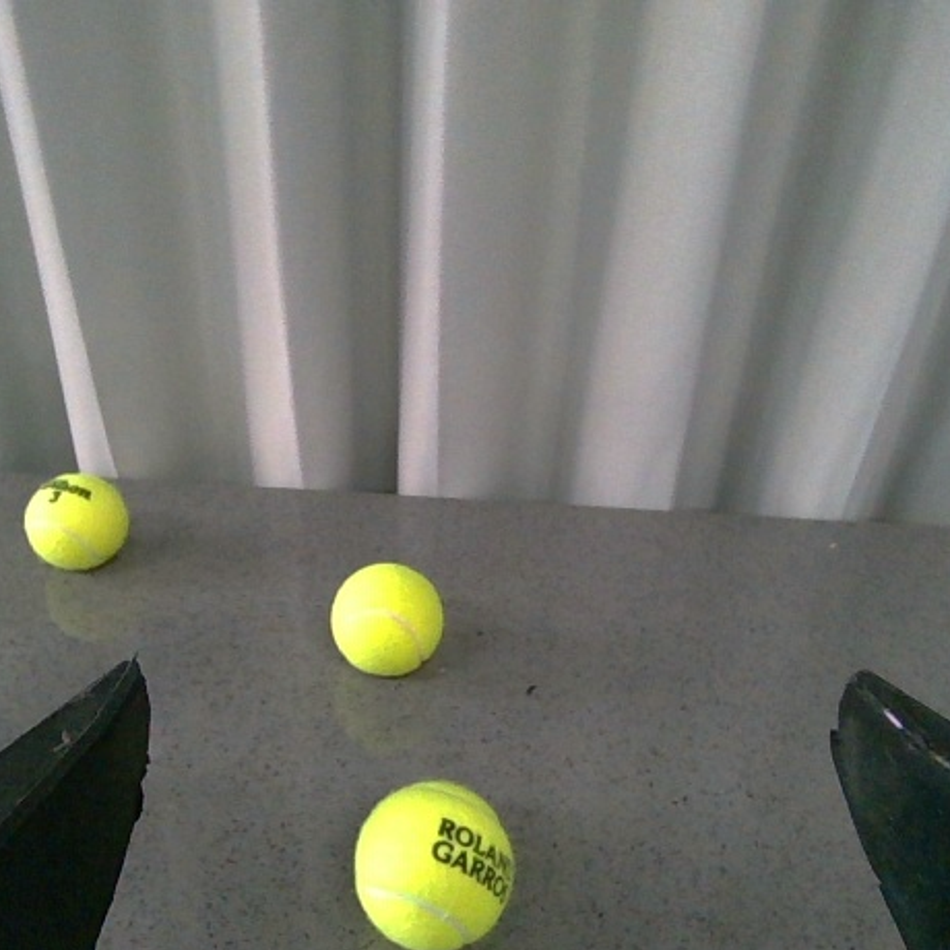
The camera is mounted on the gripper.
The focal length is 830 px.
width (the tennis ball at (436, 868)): 6.4 cm
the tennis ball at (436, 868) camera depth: 32.2 cm
